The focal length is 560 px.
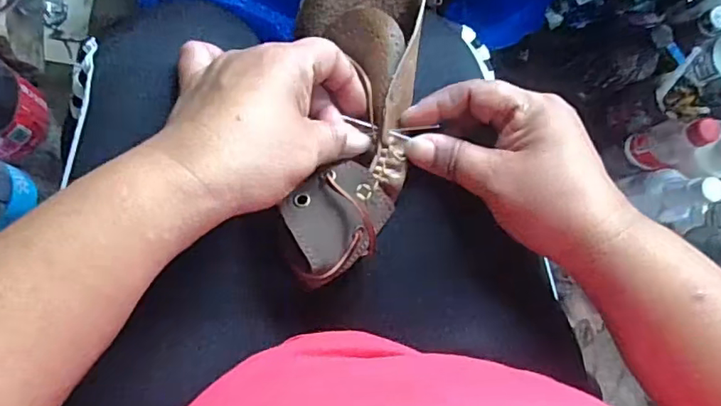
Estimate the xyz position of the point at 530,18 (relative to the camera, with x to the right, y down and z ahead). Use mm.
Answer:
(173, -187, 579)

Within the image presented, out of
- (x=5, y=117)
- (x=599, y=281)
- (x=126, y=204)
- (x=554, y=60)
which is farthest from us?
(x=554, y=60)

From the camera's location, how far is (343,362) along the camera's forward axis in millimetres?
278

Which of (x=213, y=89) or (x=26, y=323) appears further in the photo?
(x=213, y=89)

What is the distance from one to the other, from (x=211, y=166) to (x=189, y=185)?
1.2 centimetres

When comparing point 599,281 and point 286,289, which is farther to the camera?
point 286,289

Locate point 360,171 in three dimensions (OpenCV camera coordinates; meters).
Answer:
(0.000, -0.018, 0.312)

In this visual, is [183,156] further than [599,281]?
No

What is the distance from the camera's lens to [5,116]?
52.3 cm

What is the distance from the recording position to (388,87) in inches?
12.18

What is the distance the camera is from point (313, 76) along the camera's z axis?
0.278 metres

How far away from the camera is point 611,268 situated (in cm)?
27.4

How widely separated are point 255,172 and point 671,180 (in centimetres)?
63.6

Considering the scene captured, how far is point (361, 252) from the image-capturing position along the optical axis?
317mm

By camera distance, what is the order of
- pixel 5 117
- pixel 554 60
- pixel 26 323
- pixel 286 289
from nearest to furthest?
pixel 26 323 → pixel 286 289 → pixel 5 117 → pixel 554 60

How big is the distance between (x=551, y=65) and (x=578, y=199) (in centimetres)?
58.9

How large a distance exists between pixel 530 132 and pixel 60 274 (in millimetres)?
223

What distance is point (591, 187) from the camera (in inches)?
11.01

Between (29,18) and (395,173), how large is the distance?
0.492 meters

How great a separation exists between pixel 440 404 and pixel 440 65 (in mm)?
233

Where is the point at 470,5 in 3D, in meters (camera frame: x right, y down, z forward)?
(0.121, -0.219, 0.631)

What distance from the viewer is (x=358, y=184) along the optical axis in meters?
0.309

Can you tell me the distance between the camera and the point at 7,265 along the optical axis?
0.196 m
